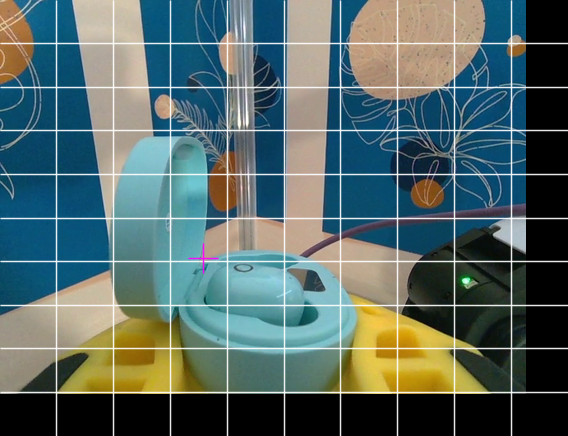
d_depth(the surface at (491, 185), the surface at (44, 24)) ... 9.4 centimetres
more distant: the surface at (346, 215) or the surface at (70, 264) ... the surface at (346, 215)
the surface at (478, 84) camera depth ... 56.3 centimetres
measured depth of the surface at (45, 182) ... 51.9 centimetres
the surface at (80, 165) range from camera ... 56.0 centimetres
